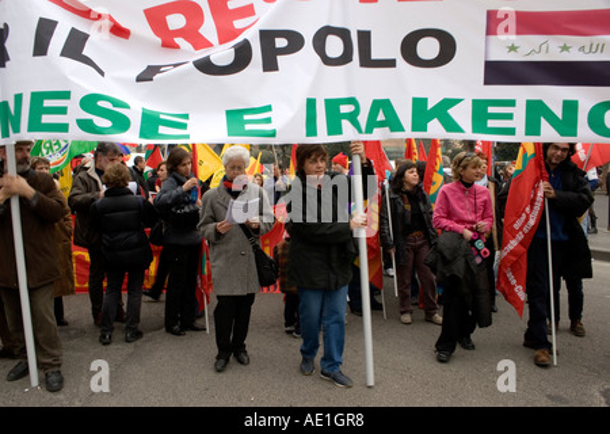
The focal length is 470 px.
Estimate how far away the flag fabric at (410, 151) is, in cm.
644.7
